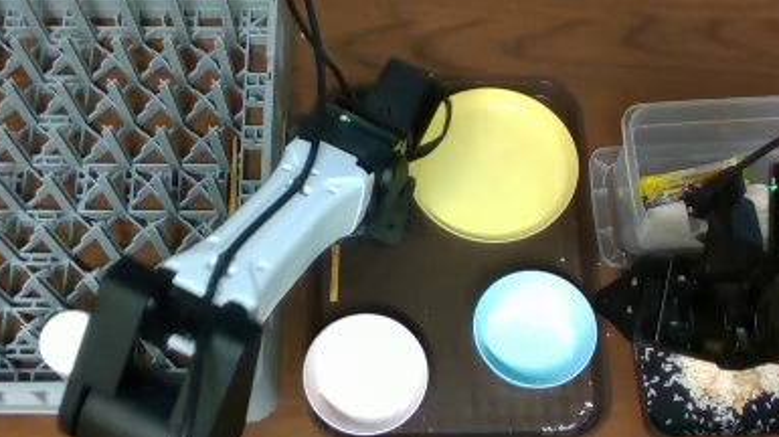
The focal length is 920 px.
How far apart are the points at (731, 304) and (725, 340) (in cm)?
2.7
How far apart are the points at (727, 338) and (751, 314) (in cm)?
2.8
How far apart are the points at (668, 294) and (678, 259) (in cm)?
2.5
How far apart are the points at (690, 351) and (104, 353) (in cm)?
40.2
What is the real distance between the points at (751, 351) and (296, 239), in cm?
31.2
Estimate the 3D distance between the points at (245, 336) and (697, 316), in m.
0.33
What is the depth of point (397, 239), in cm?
83.1
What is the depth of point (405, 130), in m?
0.71
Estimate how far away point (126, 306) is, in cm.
49.9
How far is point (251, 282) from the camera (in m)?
0.53
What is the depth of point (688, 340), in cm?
65.2
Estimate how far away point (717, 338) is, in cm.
63.2
